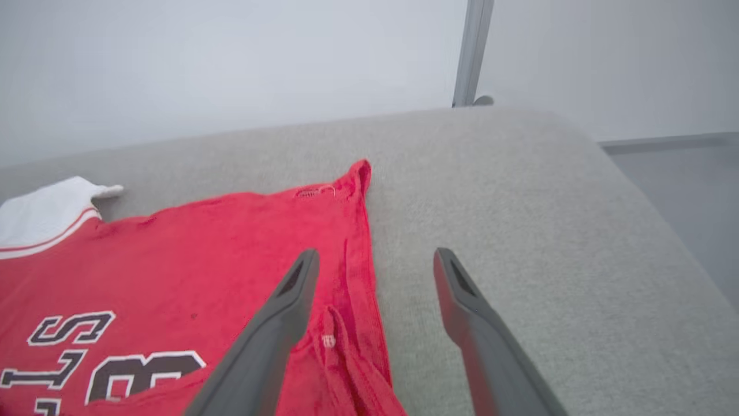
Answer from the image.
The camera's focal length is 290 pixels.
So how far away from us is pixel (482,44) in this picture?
~0.504m.

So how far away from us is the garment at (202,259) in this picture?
~0.243m.

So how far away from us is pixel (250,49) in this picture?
~0.463m.

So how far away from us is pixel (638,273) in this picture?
~0.223m.

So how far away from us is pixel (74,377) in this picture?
~0.187m.

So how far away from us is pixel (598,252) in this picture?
~0.237m.

